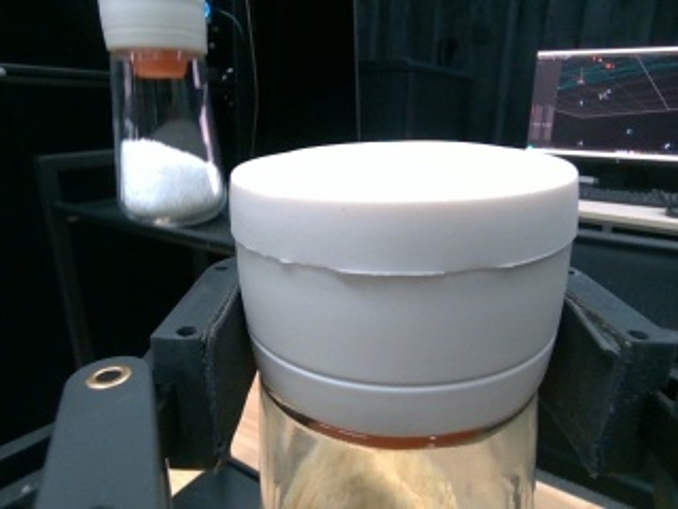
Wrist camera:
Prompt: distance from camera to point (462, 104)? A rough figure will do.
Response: 223 centimeters

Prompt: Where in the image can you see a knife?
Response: This image doesn't seem to have a knife in it.

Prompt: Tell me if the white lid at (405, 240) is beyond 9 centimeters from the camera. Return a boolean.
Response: false

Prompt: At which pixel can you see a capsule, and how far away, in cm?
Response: There isn't a capsule in this view.

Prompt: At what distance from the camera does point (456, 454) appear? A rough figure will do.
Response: 7 centimeters

